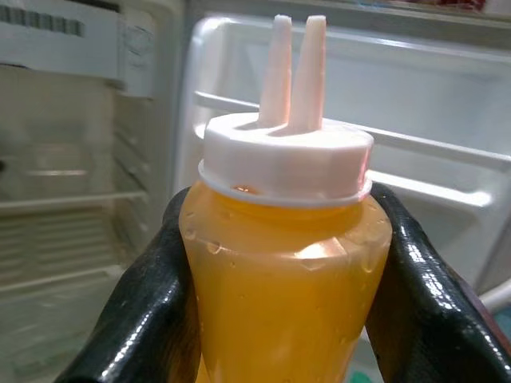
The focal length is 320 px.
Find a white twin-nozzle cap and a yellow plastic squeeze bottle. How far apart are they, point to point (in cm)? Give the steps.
White twin-nozzle cap: pixel (281, 155), depth ≈ 5.6 cm
Yellow plastic squeeze bottle: pixel (286, 231), depth ≈ 5.9 cm
Offset in the image plane ≈ 1.4 cm
Depth offset = 5.9 - 5.6 = 0.3 cm
Straight-line distance = sqrt(offset in the image plane^2 + depth offset^2) = sqrt(1.4^2 + 0.3^2) = 1.4 cm
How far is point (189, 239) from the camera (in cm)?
6.2
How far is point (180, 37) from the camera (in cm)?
40.1
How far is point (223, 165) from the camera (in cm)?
6.1
